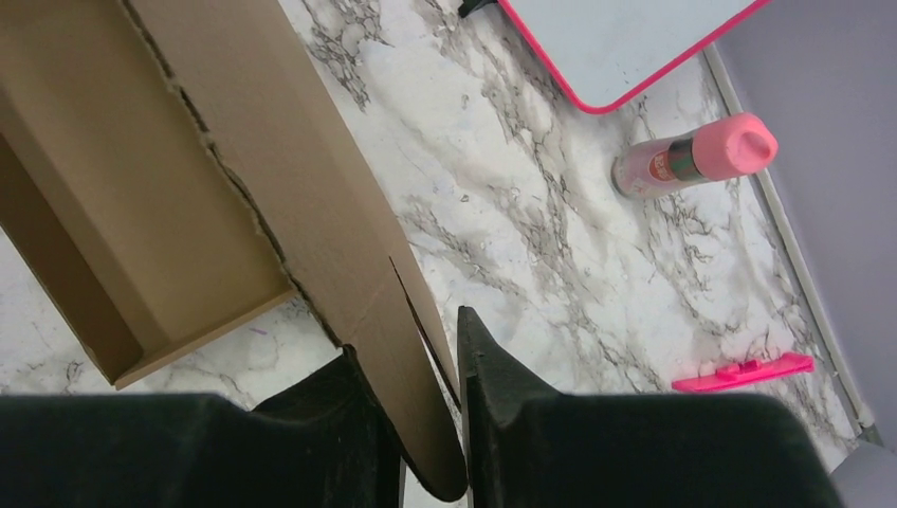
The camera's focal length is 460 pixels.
I'm about to grab the pink-capped bottle. How wide is it?
=> The pink-capped bottle: about 0.037 m.
How much is the distance from the pink-capped bottle at (x=730, y=147) to the cardboard at (x=195, y=203)?
=> I get 0.362 m.
How long is the pink-capped bottle?
=> 0.128 m end to end.
